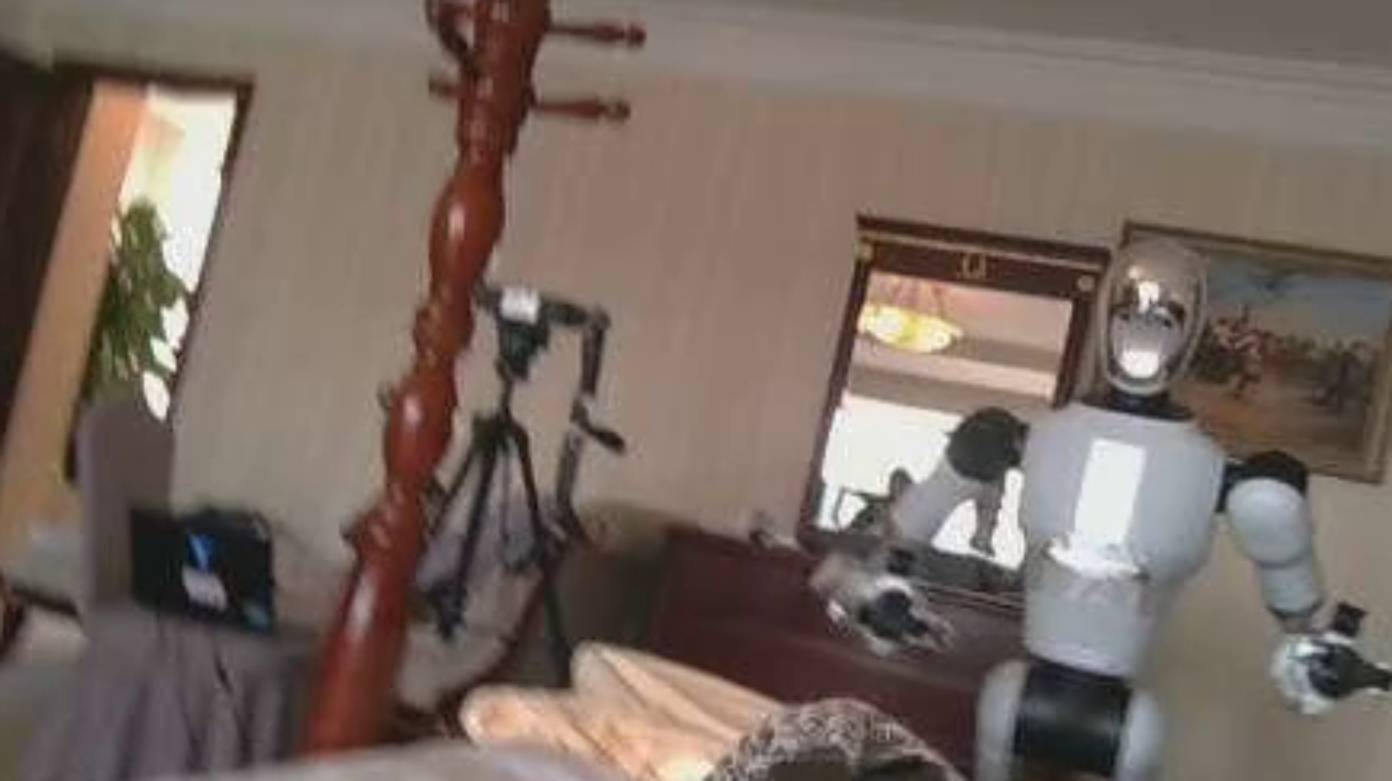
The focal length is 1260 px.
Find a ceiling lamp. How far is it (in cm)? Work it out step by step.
Position in the image: (910, 321)
Edges: (865, 303), (958, 326)
Apparent span = sqrt((958 - 865)^2 + (326 - 303)^2) = 96 px
True span: about 28.4 cm
Depth = focal length * true span / apparent span = 1260 * 28.4 / 96 = 372.8 cm
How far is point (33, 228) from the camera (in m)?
4.698
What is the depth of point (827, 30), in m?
3.890
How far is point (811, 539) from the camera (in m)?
3.719
